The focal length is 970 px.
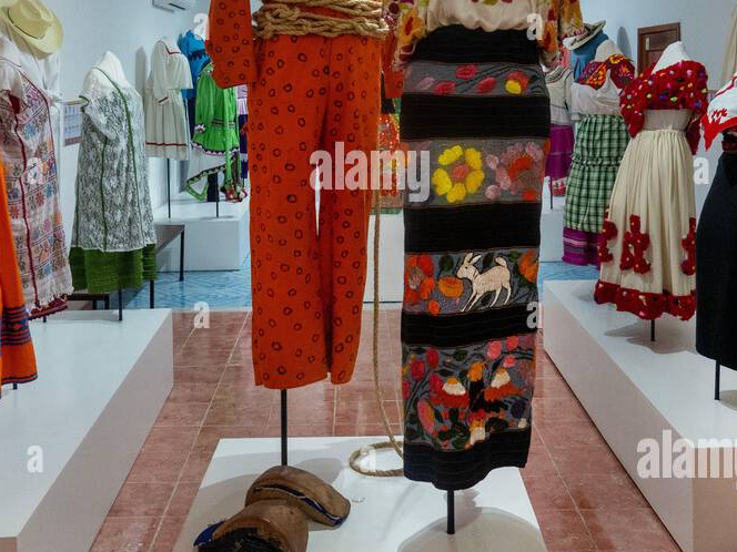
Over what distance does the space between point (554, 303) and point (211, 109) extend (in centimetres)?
380

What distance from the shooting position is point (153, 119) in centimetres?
762

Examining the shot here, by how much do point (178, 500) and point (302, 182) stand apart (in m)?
1.64

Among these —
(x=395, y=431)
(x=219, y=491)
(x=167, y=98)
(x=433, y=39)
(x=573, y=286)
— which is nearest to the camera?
(x=433, y=39)

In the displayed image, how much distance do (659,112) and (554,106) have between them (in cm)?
316

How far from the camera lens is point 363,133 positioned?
2458mm

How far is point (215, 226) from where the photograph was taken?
306 inches

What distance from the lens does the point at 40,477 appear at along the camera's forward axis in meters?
2.79

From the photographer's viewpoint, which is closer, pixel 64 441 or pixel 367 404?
pixel 64 441

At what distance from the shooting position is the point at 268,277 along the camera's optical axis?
252 centimetres

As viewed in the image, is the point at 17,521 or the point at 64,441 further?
the point at 64,441

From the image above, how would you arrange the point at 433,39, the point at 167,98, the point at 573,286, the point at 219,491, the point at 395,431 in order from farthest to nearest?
the point at 167,98 → the point at 573,286 → the point at 395,431 → the point at 219,491 → the point at 433,39

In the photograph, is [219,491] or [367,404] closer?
[219,491]

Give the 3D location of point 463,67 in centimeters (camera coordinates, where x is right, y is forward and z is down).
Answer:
(22, 223, -49)

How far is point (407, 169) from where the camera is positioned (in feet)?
7.46

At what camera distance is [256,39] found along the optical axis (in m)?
2.44

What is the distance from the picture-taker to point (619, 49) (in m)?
7.64

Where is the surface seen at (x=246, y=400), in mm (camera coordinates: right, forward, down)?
(-582, 4680, 594)

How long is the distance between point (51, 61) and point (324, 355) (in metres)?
2.60

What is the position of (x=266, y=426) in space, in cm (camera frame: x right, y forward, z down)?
(-45, 435, 67)

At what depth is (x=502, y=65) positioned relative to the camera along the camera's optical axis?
7.39 feet

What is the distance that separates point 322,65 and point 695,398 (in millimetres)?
1826

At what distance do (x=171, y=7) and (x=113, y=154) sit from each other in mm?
3938
